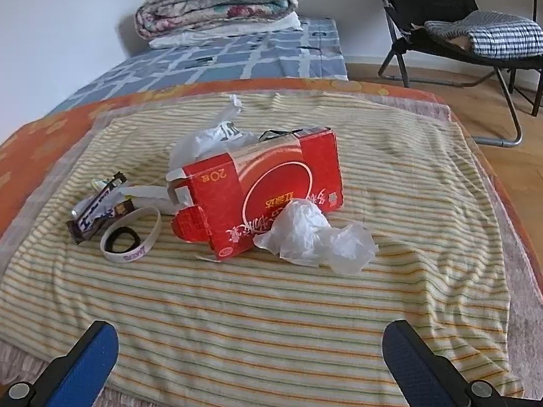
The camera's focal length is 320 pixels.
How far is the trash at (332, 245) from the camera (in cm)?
25.2
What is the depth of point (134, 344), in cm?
22.2
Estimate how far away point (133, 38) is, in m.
1.295
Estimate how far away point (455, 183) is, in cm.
30.2
